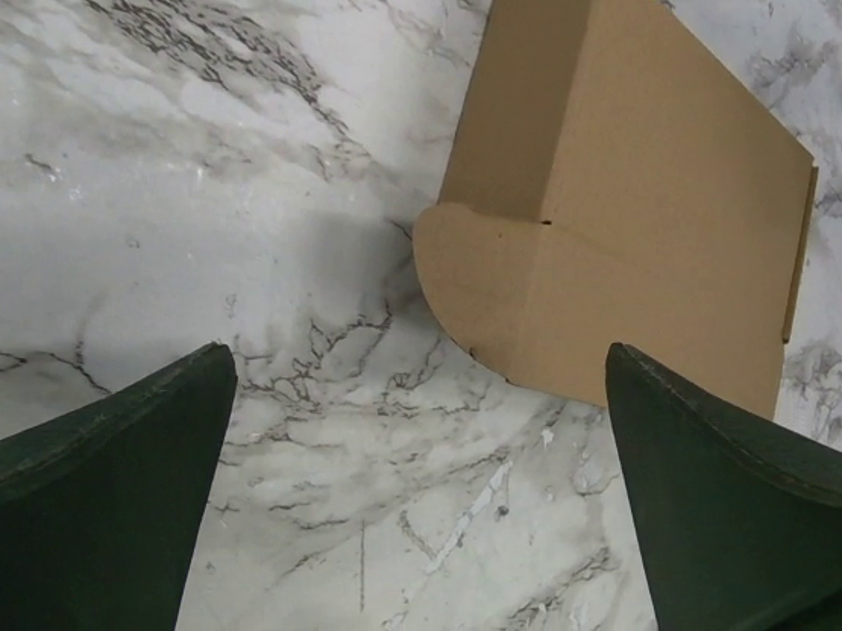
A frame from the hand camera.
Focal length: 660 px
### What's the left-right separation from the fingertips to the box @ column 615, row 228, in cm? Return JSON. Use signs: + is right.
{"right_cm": 6.3}

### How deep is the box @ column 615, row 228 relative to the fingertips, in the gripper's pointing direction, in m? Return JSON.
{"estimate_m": 0.070}

